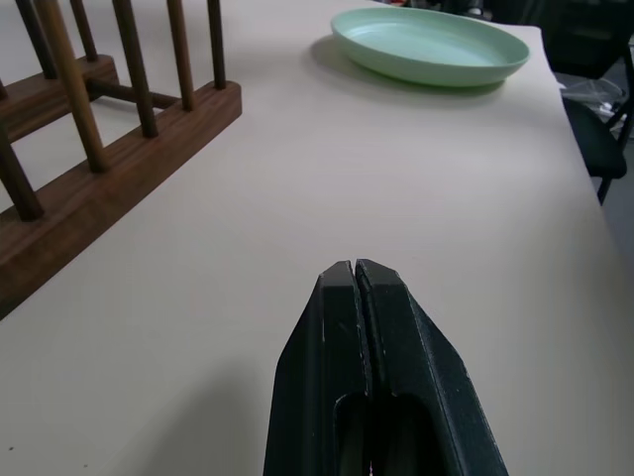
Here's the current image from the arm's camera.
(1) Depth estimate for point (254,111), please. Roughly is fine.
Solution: 271 millimetres, roughly.
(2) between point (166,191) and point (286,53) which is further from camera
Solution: Point (286,53) is farther.
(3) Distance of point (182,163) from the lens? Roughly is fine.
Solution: Around 215 millimetres.
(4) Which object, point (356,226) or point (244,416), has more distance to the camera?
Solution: It would be point (356,226).
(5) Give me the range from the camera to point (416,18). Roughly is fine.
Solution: Roughly 454 millimetres from the viewpoint.
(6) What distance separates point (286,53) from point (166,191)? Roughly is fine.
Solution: approx 235 millimetres
